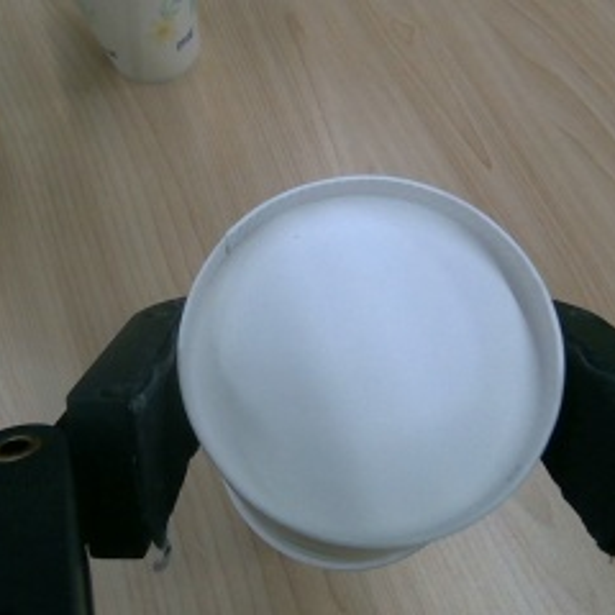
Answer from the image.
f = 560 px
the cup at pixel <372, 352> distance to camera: 3.2 inches
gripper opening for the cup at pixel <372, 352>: 2.1 inches
